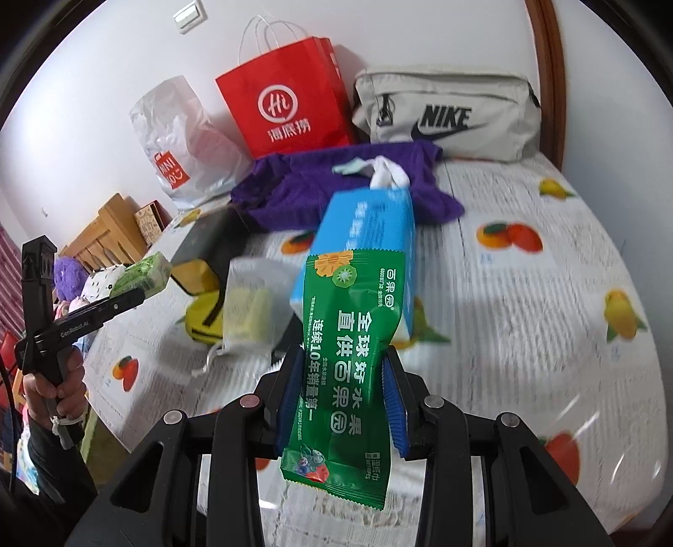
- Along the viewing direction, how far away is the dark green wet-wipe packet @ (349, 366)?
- Maybe 107 mm.
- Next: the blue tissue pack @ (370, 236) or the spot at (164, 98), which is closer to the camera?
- The closer one is the blue tissue pack @ (370, 236).
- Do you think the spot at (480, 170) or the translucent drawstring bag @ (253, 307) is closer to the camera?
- It looks like the translucent drawstring bag @ (253, 307) is nearer.
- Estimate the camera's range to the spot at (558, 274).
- About 199 mm.
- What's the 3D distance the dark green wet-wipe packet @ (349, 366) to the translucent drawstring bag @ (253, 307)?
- They're about 155 mm apart.
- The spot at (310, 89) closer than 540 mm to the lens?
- yes
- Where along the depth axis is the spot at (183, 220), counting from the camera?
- Depth: 537 mm.
